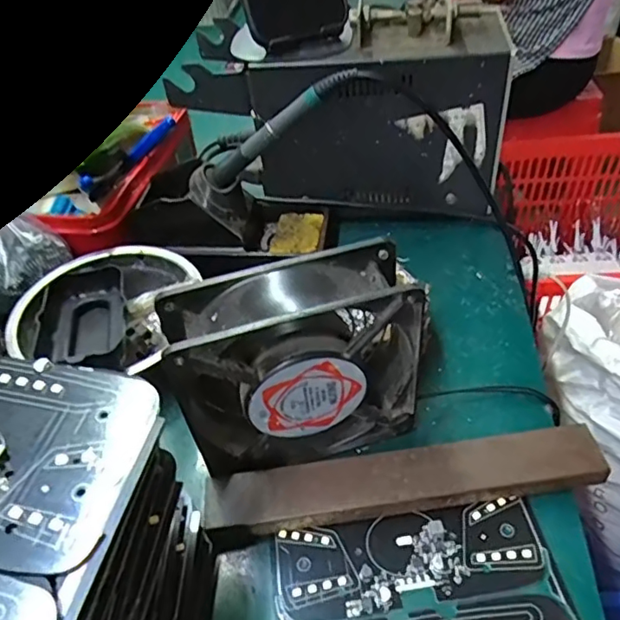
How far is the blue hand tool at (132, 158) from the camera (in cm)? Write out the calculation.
Opposite edges: (172, 114), (89, 199)
True size across the line of sight ≈ 10.3 cm
Apparent size = √((172 - 89)² + (199 - 114)²) = 119 px
Focal length ≈ 560 px
Distance = focal length × true size / apparent size = 560 × 10.3 / 119 = 48.5 cm
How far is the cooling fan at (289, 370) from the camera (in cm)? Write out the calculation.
Opposite edges: (162, 371), (426, 305)
True size across the line of sight ≈ 14.1 cm
Apparent size = √((426 - 162)² + (371 - 305)²) = 272 px
Distance = focal length × true size / apparent size = 560 × 14.1 / 272 = 29.0 cm
